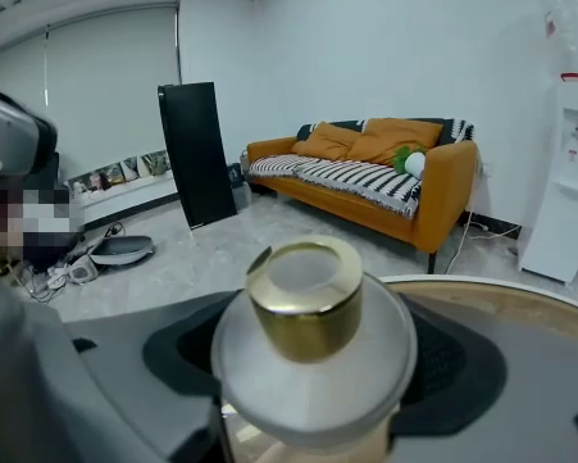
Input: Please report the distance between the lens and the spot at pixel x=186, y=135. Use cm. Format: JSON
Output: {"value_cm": 126.6}
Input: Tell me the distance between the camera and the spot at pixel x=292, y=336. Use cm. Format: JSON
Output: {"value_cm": 8.0}
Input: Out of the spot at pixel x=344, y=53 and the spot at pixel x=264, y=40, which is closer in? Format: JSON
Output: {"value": "spot at pixel x=344, y=53"}
